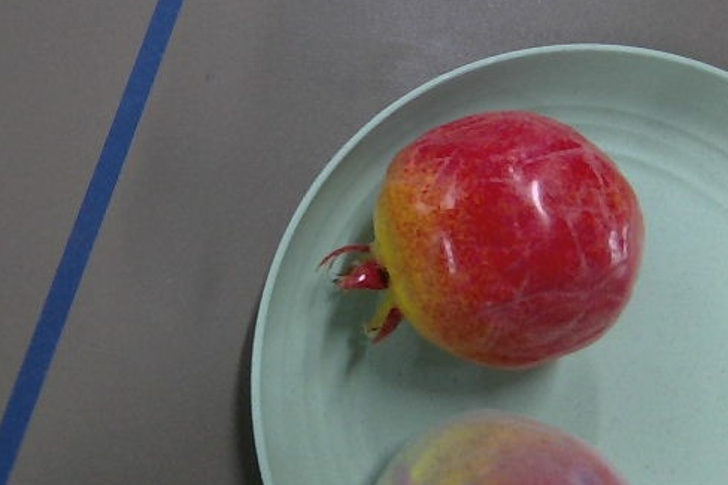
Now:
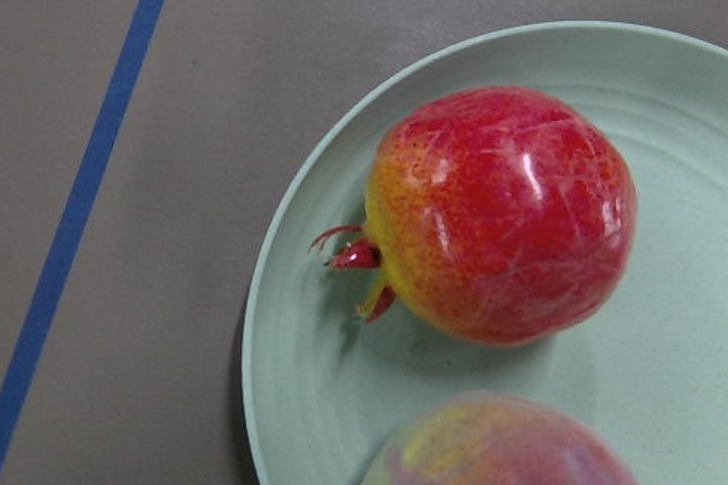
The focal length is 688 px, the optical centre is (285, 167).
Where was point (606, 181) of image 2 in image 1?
[613, 211]
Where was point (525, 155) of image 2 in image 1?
[534, 185]
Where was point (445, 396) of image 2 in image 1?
[450, 413]
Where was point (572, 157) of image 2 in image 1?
[580, 187]
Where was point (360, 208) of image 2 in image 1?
[369, 226]
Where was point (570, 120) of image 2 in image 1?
[579, 149]
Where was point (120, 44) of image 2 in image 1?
[133, 58]
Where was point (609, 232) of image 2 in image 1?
[615, 261]
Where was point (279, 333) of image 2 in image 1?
[287, 348]
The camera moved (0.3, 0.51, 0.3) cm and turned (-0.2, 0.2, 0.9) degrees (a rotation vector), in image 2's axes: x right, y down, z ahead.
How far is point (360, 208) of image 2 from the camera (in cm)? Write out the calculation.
Same point in image 1: (369, 226)
Lens distortion: small
Without the rotation = (369, 226) rotated by (0.2, -0.2, -0.9) degrees = (367, 222)
Parallax in y = 222 - 208 = 14 px
Pixels from centre = 222 - 167 = 55 px
Depth = (focal length · move down - pixels from centre · move ahead) / parallax = (688 · 0.51 - 55 · 0.3) / 14 = (350.88 - 16.5) / 14 = 334.38 / 14 = 23.9 cm
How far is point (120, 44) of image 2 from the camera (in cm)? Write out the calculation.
Same point in image 1: (133, 58)
Lens distortion: small
Without the rotation = (133, 58) rotated by (0.2, -0.2, -0.9) degrees = (129, 58)
Parallax in y = 58 - 44 = 14 px
Pixels from centre = 58 - 167 = -109 px
Depth = (focal length · move down - pixels from centre · move ahead) / parallax = (688 · 0.51 - (-109) · 0.3) / 14 = (350.88 - (-32.7)) / 14 = 383.58 / 14 = 27.4 cm
